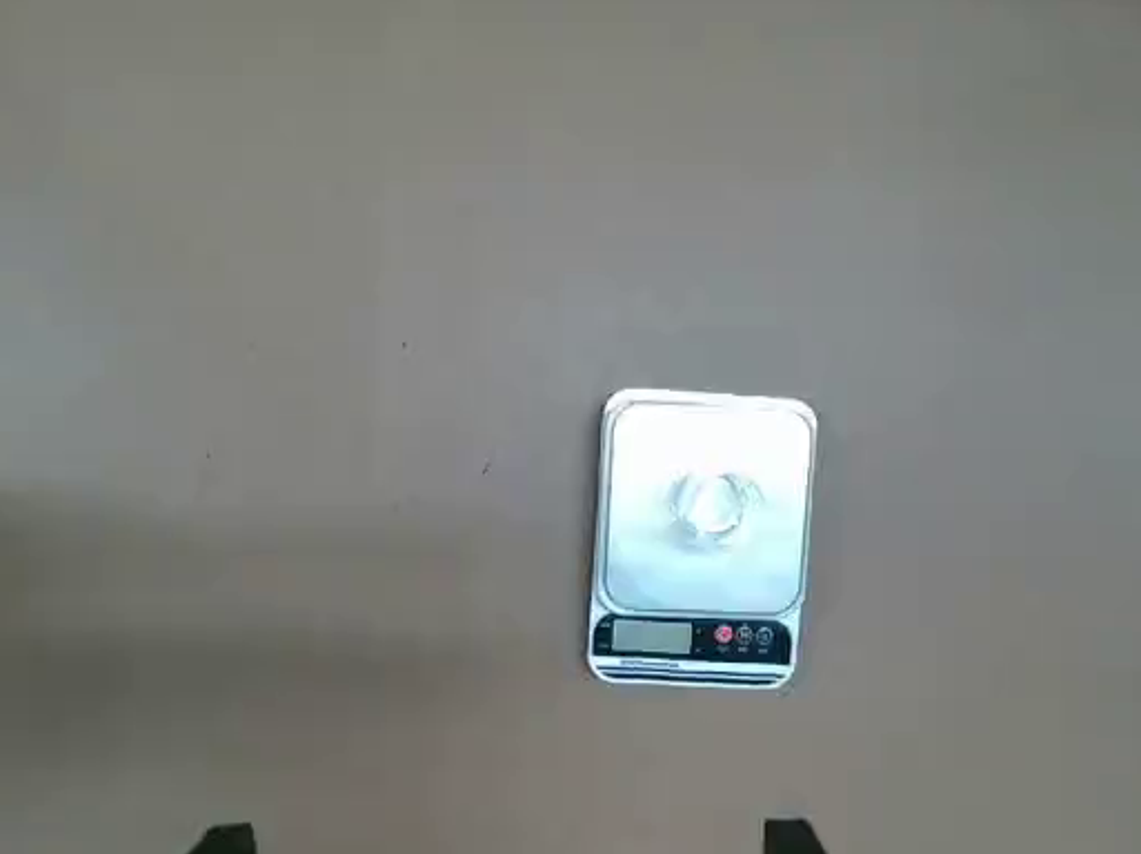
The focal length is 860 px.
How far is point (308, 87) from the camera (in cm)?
56.8
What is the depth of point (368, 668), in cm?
60.8
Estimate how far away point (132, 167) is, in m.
0.568
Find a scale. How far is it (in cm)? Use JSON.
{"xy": [703, 474], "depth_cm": 57.3}
